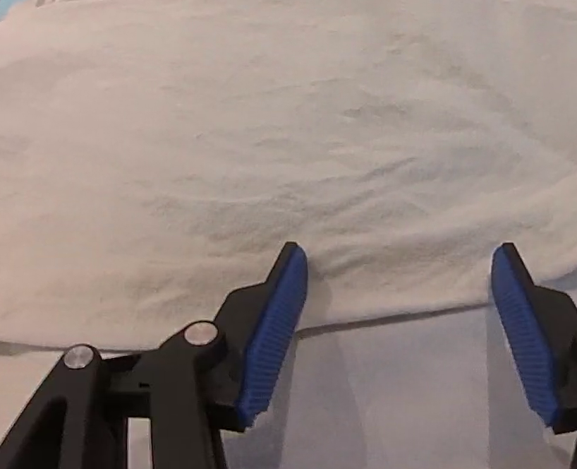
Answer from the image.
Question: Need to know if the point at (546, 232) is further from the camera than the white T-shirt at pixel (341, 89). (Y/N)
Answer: N

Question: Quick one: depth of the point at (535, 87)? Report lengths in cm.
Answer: 14.8 centimetres

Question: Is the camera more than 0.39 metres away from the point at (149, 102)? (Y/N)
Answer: N

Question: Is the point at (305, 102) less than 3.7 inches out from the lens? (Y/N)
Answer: N

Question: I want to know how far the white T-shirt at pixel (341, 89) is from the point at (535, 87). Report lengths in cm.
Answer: 8.2 centimetres

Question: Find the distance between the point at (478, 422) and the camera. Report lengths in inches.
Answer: 4.2 inches

